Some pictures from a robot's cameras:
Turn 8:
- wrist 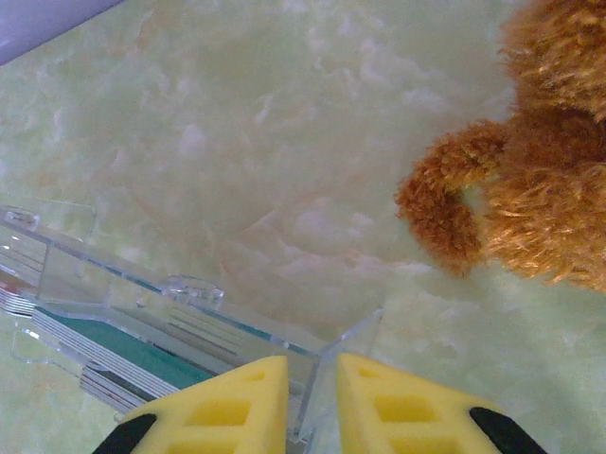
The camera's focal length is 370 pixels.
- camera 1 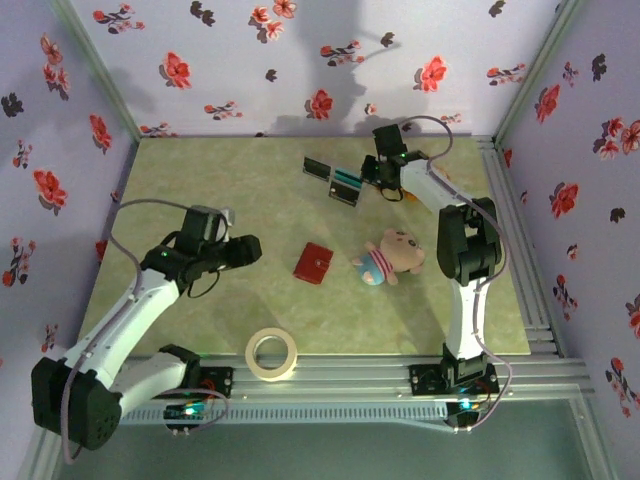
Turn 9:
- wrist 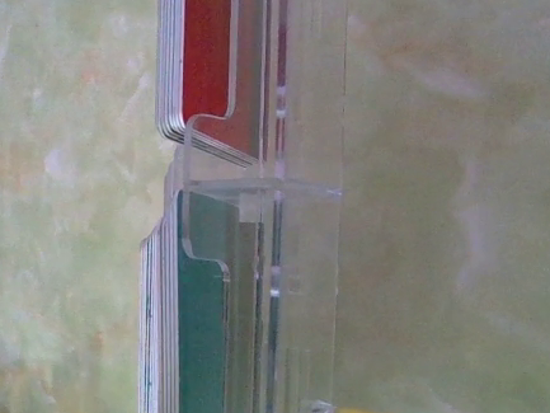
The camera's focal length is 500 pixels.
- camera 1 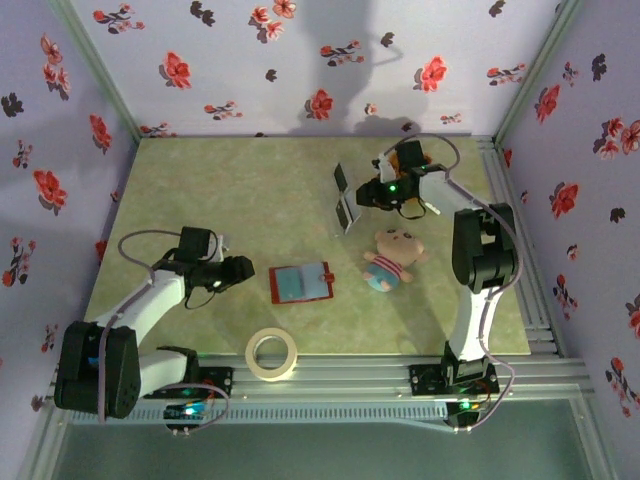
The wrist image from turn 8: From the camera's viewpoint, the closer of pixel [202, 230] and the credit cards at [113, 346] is the credit cards at [113, 346].
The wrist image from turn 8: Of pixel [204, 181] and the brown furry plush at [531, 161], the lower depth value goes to the brown furry plush at [531, 161].
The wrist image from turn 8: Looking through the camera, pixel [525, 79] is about 0.09 m away.
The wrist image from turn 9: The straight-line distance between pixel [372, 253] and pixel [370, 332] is 0.03 m.
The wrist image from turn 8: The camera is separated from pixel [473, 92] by 0.17 m.
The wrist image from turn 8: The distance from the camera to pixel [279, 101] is 0.21 m.
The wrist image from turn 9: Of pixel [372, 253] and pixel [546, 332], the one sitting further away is pixel [372, 253].
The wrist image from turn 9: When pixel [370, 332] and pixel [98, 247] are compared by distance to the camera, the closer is pixel [370, 332].
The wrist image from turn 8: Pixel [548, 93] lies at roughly 0.09 m from the camera.
